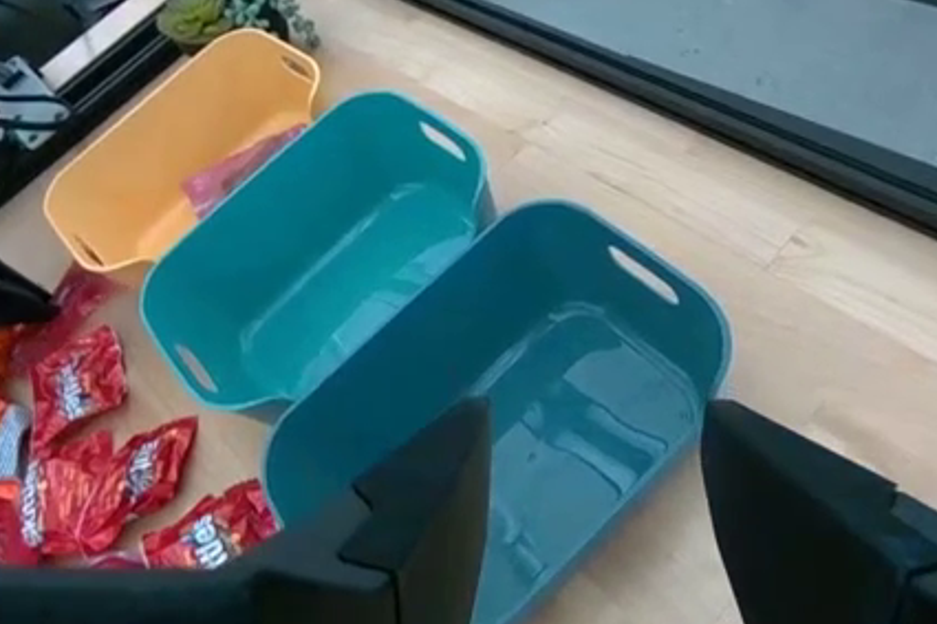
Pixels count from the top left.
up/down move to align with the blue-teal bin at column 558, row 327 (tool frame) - Down by 0.103 m.
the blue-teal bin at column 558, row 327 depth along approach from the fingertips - 0.283 m.
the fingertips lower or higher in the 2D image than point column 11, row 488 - Higher.
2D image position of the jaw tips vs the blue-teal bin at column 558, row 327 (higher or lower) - Lower.
